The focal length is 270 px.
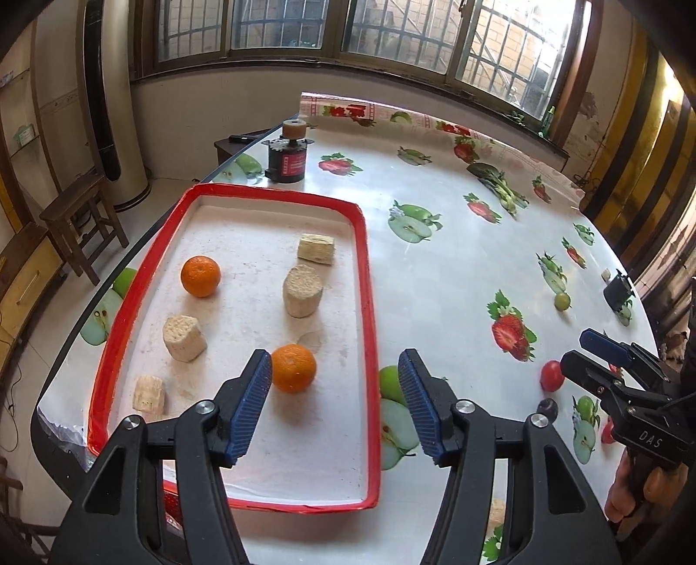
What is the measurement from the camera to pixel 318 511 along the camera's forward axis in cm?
11.3

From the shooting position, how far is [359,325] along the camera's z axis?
0.234 m

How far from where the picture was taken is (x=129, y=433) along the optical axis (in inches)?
2.14

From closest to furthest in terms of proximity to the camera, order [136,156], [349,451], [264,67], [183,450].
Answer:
[183,450] → [349,451] → [264,67] → [136,156]

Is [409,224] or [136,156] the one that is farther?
[136,156]

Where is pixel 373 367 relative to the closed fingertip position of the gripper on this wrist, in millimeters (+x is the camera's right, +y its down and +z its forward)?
(28, 25, 55)

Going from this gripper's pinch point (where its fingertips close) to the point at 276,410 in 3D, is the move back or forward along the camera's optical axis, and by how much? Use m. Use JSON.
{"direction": "forward", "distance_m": 0.046}

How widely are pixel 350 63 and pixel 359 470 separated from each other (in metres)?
1.541

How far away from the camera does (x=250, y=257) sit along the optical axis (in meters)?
0.260

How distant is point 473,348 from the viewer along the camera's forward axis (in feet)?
0.773

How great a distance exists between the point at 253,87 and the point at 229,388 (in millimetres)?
1586

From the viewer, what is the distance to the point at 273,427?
0.168 metres

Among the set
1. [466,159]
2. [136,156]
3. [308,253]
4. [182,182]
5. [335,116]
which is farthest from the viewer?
[182,182]

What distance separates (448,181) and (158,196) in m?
1.875

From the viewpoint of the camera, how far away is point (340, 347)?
0.218 m

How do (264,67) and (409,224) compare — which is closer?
(409,224)

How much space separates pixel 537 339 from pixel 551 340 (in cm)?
3.2

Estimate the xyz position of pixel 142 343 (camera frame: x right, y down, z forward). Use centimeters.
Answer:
(-16.4, 5.0, 18.2)

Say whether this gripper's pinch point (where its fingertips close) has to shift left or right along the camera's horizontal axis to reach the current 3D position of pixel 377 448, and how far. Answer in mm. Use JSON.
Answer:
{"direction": "right", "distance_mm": 28}

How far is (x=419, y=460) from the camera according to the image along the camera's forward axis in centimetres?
16.5

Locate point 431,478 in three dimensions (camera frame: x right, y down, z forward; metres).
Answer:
(0.074, 0.148, 0.156)

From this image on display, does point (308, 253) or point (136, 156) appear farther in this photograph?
point (136, 156)

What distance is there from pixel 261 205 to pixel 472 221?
1.050 feet

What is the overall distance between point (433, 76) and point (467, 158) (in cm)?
90.4

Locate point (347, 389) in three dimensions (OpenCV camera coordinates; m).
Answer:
(0.010, 0.081, 0.196)

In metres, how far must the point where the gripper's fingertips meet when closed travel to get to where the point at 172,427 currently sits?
0.084

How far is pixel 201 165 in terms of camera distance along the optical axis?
5.159ft
